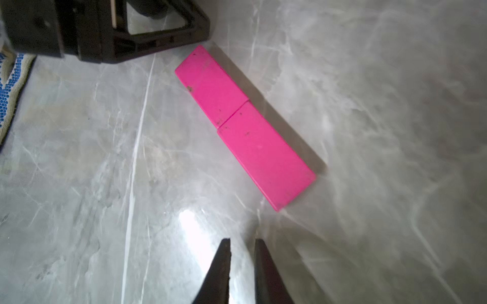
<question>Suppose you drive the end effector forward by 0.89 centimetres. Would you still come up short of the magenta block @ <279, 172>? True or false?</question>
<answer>true</answer>
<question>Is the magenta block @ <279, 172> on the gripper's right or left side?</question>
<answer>right</answer>
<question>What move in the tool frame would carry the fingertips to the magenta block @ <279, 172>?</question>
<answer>right by 2.1 centimetres, then up by 3.5 centimetres, then forward by 1.9 centimetres</answer>
